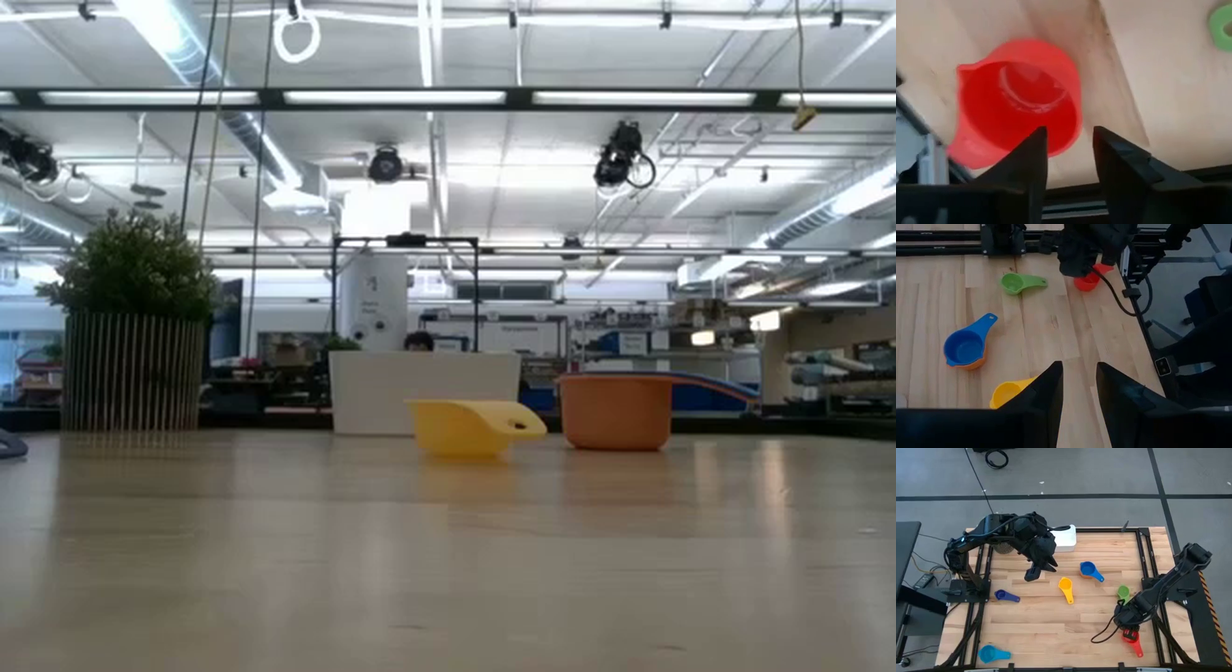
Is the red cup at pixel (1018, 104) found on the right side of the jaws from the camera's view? no
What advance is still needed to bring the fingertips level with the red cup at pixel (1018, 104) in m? 0.072 m
